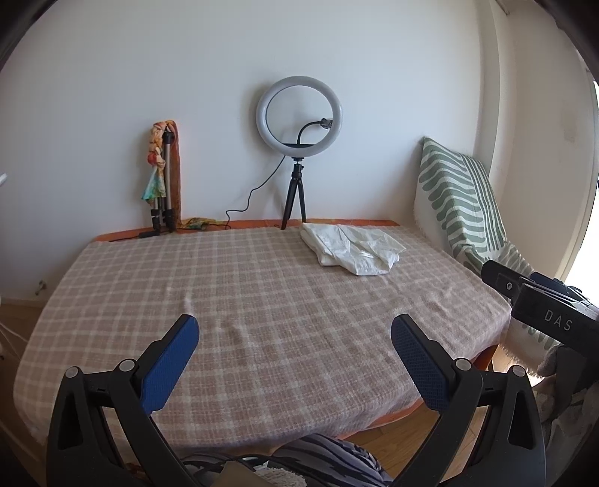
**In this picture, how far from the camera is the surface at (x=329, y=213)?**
33.4 in

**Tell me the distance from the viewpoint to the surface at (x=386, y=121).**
28.6 in

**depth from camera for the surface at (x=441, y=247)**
30.1 in

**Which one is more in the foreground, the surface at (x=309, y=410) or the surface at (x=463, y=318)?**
the surface at (x=309, y=410)

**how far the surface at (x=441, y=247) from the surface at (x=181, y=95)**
40.6 in

